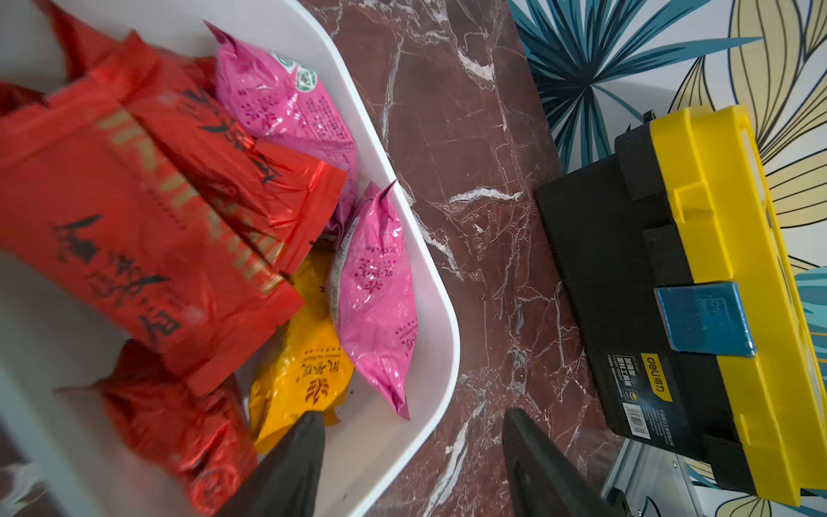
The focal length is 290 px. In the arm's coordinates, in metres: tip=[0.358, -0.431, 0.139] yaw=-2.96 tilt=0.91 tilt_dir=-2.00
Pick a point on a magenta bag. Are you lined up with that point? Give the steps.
Magenta bag: at (368, 282)
Spot straight below the gripper: (321, 383)
Offset right in the picture ≈ 0.003 m
Offset up in the picture ≈ 0.048 m
Picture right, in the arm's axes = (cos(yaw), sin(yaw)) = (cos(-2.96), sin(-2.96)) = (-0.984, -0.181)
Picture up, in the arm's axes = (-sin(yaw), cos(yaw)) = (0.181, -0.984)
Move = offset right × picture right + offset up × picture up = 0.003 × (-0.984, -0.181) + 0.048 × (0.181, -0.984) = (0.006, -0.048) m
Goal = tip + move = (0.358, -0.431) + (0.006, -0.048) = (0.364, -0.479) m
Distance to move = √(0.006² + (-0.048)²) = 0.048 m
Lined up (within 0.02 m)? 0.048 ≥ 0.02, so no
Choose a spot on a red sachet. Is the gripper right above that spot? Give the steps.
Red sachet: at (110, 223)
Spot straight below the gripper: (321, 383)
Offset right in the picture ≈ -0.090 m
Offset up in the picture ≈ 0.062 m
Picture right, in the arm's axes = (cos(yaw), sin(yaw)) = (cos(-2.96), sin(-2.96)) = (-0.984, -0.181)
Picture up, in the arm's axes = (-sin(yaw), cos(yaw)) = (0.181, -0.984)
Move = offset right × picture right + offset up × picture up = -0.090 × (-0.984, -0.181) + 0.062 × (0.181, -0.984) = (0.100, -0.045) m
Goal = tip + move = (0.358, -0.431) + (0.100, -0.045) = (0.458, -0.476) m
Distance to move = √(0.100² + (-0.045)²) = 0.110 m
Lined up (within 0.02 m)? 0.110 ≥ 0.02, so no
